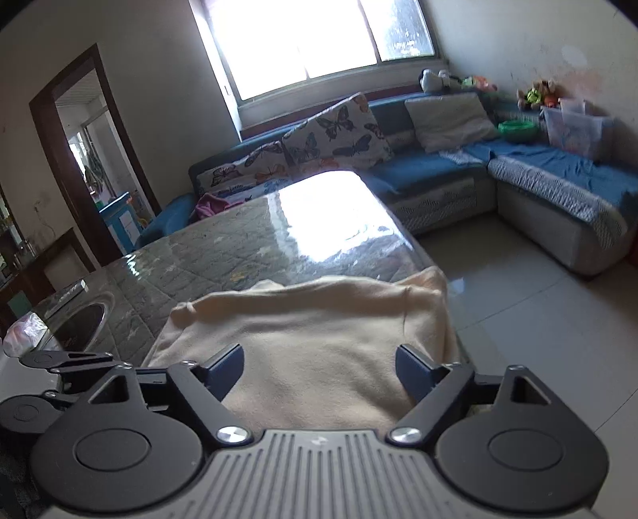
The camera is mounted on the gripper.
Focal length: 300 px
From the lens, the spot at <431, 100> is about 1.69 m away.
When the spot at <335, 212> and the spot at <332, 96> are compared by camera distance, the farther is the spot at <332, 96>.
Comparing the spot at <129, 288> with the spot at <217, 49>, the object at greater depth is the spot at <217, 49>.
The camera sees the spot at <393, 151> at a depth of 1.85 m.
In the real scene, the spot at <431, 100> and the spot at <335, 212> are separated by 1.84 m, point to point.
